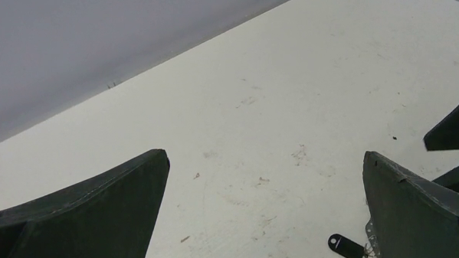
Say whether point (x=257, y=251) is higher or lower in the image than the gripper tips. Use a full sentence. In the image, point (x=257, y=251) appears lower than the gripper tips.
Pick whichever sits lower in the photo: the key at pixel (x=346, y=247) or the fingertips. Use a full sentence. The key at pixel (x=346, y=247) is lower in the photo.
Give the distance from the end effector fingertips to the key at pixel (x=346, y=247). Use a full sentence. The key at pixel (x=346, y=247) lies roughly 291 mm from the fingertips.
